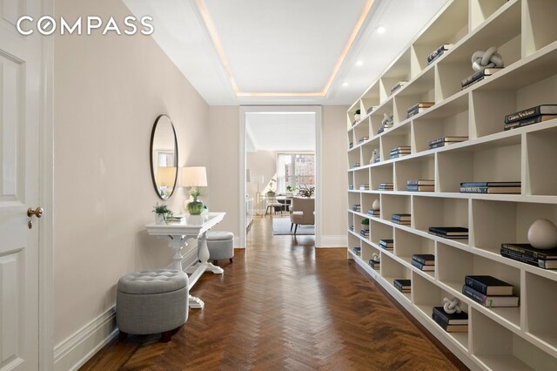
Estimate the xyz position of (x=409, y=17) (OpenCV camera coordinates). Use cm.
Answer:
(123, -157, 312)

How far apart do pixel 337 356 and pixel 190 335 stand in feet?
3.78

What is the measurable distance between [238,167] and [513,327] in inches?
199

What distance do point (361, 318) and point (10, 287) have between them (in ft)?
8.29

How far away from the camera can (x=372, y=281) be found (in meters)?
4.08

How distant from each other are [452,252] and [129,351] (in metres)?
2.45

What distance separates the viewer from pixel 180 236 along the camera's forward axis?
3234 millimetres

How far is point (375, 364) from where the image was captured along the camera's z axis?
85.5 inches

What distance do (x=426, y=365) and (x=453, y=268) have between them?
71 cm

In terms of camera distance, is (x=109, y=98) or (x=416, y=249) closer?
(x=109, y=98)

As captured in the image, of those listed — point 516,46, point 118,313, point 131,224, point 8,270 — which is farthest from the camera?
point 131,224

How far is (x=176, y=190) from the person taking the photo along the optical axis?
4.32 meters

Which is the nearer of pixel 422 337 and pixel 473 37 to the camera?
pixel 473 37

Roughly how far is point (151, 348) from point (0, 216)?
140 cm

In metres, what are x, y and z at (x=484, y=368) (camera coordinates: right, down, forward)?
(1.19, 1.06, 1.93)

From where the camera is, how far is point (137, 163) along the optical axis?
3.11 metres

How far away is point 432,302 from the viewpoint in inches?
114

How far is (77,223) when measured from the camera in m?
2.20

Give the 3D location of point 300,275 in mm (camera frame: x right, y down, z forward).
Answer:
(290, 1176, 4344)

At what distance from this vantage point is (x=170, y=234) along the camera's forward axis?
3.12 meters

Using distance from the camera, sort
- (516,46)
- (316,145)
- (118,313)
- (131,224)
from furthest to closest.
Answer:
(316,145)
(131,224)
(118,313)
(516,46)

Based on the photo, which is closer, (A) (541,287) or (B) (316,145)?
(A) (541,287)

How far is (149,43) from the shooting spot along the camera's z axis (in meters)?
3.37
